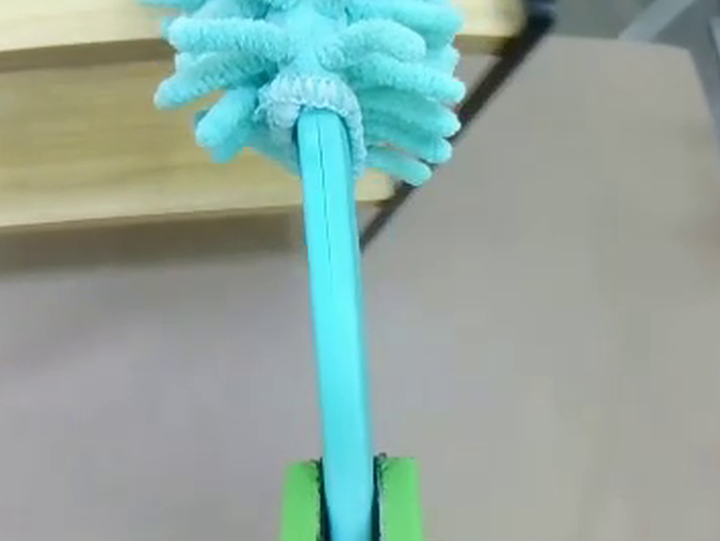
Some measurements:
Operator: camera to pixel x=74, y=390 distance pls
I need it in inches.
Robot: That's 19.8 inches.
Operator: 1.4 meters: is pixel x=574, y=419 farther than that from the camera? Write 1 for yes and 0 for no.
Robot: 0
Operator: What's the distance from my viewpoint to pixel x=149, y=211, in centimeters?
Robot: 38.1 centimeters from the camera.
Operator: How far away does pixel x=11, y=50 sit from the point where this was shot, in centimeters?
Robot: I'd estimate 20.1 centimeters.
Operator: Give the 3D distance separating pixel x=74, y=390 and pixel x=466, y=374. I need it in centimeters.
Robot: Straight line: 29.8 centimeters.
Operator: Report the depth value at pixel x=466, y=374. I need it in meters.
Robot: Its depth is about 0.574 meters.
